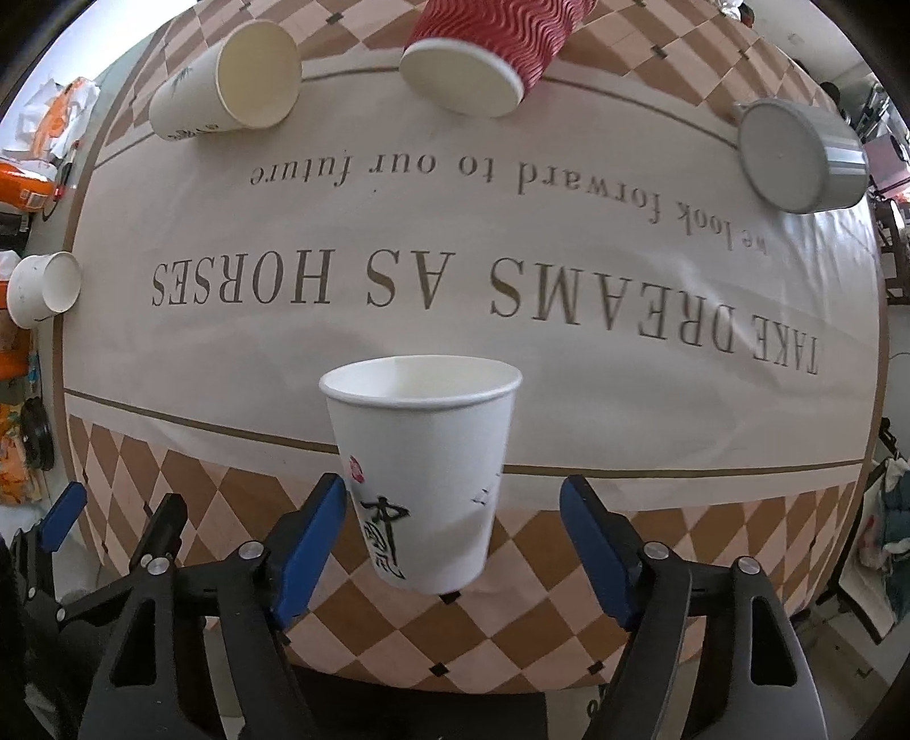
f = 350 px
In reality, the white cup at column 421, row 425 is 0.057 metres wide.
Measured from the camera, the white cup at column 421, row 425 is 0.098 metres away.
